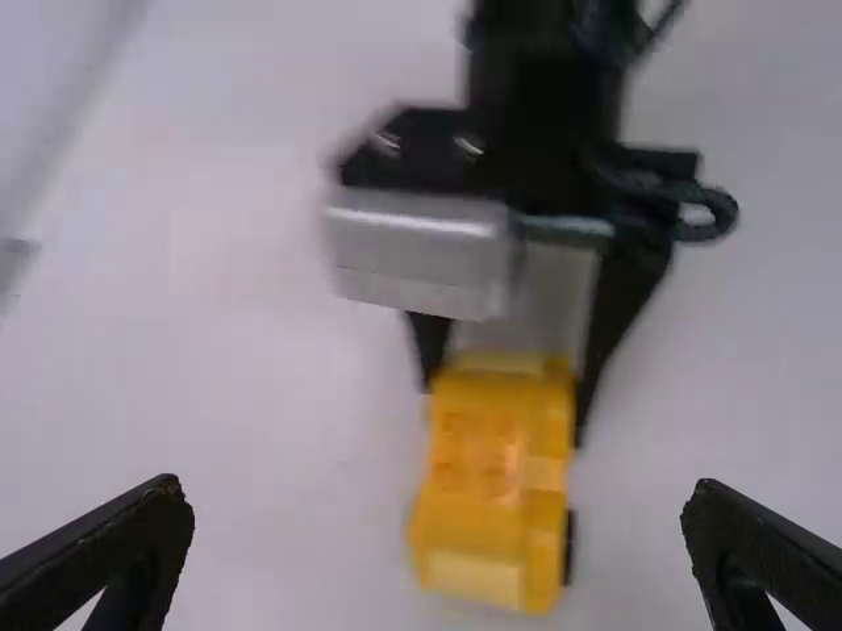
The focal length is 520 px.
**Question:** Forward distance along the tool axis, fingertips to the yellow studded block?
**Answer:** about 4.5 cm

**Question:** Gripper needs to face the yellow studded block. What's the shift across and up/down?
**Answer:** right 1.7 cm; down 5.0 cm

